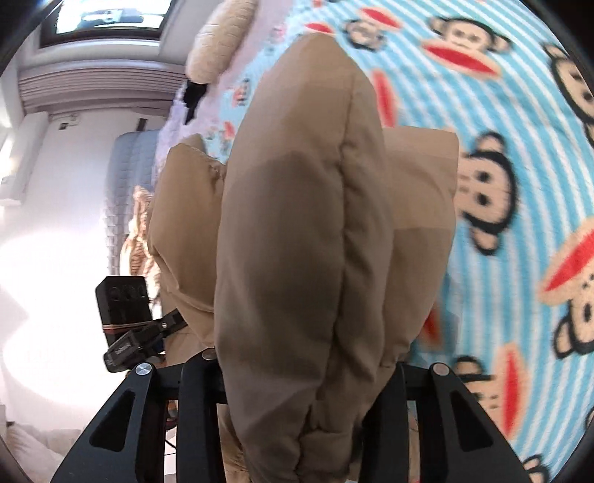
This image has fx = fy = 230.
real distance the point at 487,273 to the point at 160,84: 231.5 cm
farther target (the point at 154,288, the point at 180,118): the point at 180,118
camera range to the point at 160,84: 133.8 cm
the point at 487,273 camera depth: 10.0 cm
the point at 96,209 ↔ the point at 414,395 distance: 200.2 cm
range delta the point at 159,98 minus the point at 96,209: 30.7 cm
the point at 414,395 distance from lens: 7.0 cm
